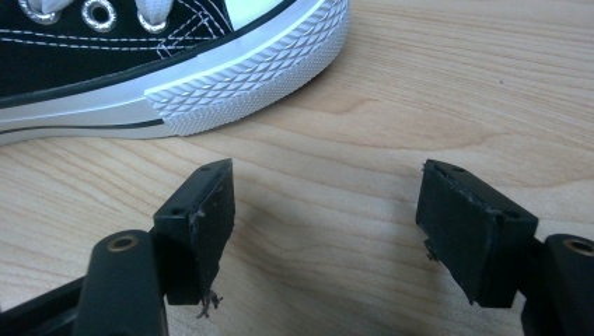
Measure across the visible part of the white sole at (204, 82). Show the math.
Actual span ~ 13.3 cm
Endpoints: (62, 135), (347, 30)
Span in pixels = sqrt((347 - 62)**2 + (135 - 30)**2) = 304 px
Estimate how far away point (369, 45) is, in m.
0.155
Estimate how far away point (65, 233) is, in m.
0.114
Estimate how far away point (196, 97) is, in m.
0.110
